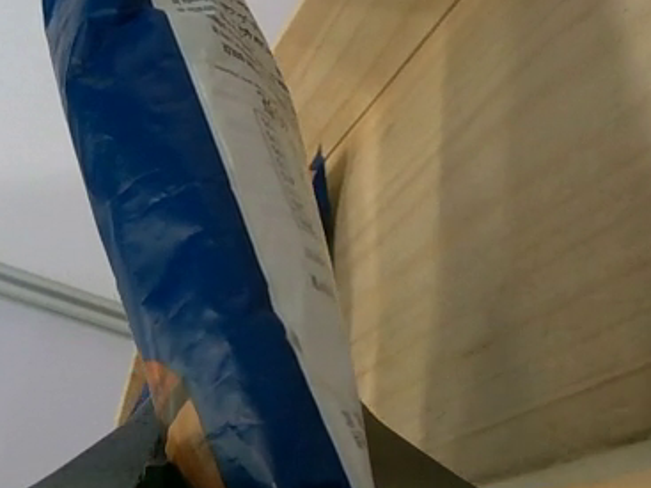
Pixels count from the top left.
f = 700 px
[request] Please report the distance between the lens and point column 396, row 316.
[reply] about 23.2 centimeters
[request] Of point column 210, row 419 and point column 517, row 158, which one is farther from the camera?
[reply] point column 517, row 158
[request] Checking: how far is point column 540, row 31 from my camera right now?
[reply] about 21.6 centimeters
